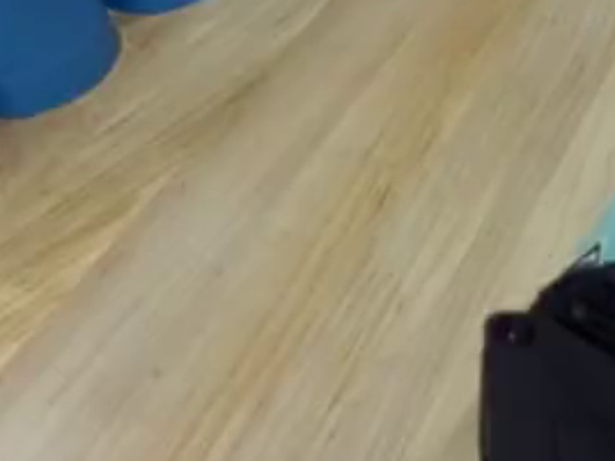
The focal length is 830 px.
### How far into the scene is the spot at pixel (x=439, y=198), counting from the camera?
31.4 cm

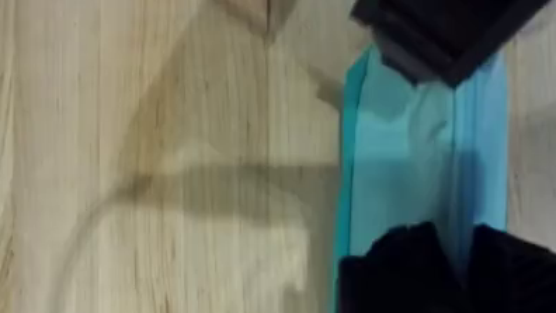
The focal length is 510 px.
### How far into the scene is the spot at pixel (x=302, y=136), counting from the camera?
28.0 cm

